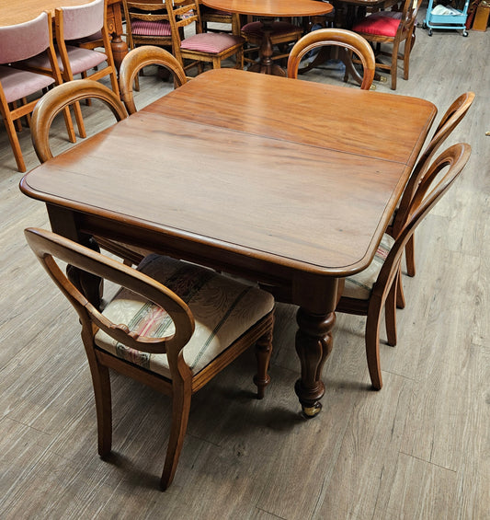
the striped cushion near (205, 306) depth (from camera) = 2.1m
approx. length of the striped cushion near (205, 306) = 0.5m
